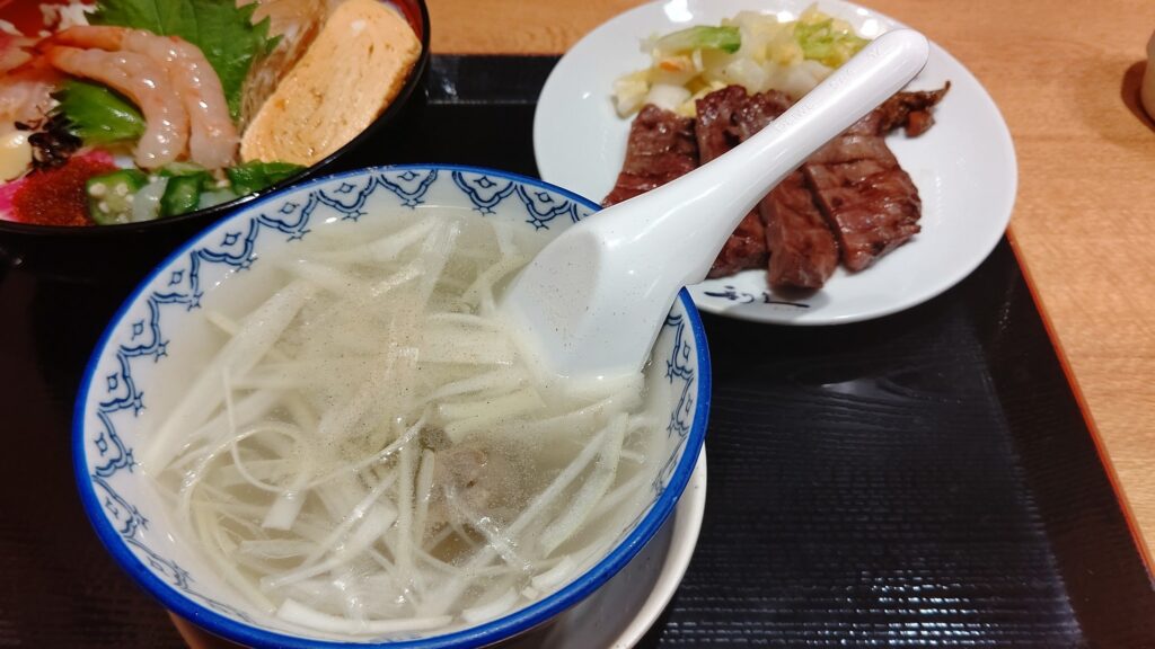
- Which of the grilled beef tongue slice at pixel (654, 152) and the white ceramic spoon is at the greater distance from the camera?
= grilled beef tongue slice
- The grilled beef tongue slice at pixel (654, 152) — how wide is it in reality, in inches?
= 1.0
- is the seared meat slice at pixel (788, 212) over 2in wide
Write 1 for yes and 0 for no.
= 0
